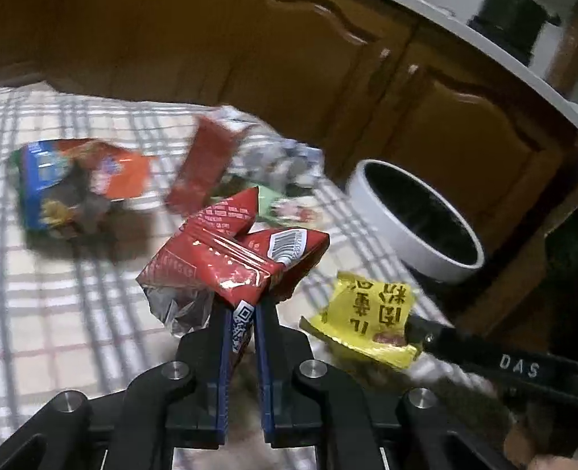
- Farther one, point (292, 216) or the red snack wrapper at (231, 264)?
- Point (292, 216)
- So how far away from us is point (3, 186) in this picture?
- Approximately 21.2 centimetres
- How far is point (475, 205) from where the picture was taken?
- Approximately 79.1 centimetres
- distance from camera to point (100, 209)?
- Approximately 19.6 centimetres
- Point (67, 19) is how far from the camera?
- Approximately 96.1 centimetres
